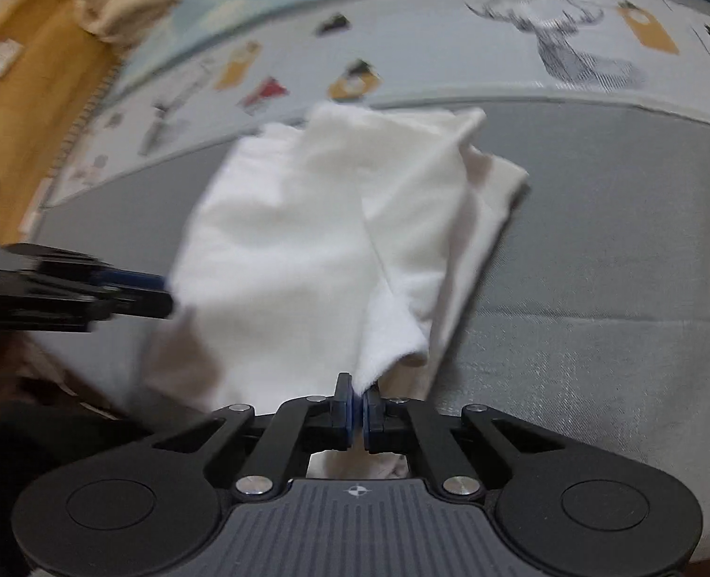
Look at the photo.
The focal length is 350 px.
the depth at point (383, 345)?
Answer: 14.2cm
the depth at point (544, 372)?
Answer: 19.1cm
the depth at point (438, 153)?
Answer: 18.2cm
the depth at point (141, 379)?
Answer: 31.6cm
